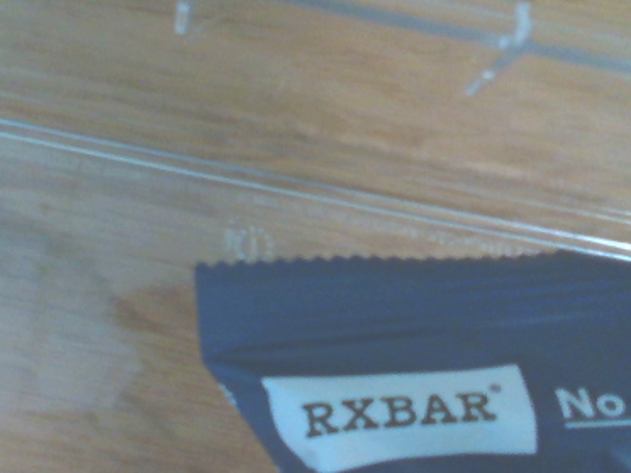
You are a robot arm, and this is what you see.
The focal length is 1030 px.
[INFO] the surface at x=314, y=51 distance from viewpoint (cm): 19.6
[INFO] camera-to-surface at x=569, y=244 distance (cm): 20.4
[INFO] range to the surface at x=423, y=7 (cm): 20.0
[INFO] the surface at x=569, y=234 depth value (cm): 20.4
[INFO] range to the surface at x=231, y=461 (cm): 19.0
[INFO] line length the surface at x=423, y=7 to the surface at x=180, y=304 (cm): 7.3
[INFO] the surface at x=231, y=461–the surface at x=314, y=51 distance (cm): 7.9
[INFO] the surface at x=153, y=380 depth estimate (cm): 18.8
